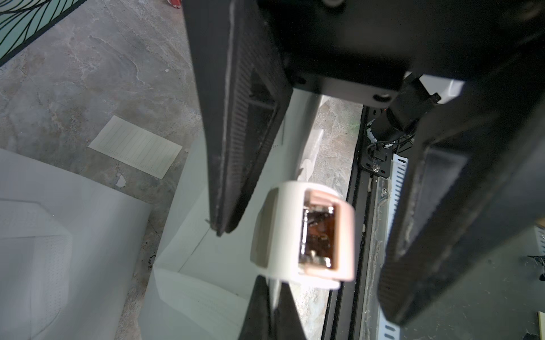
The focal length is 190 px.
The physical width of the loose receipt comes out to 68 mm.
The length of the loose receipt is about 140 mm.
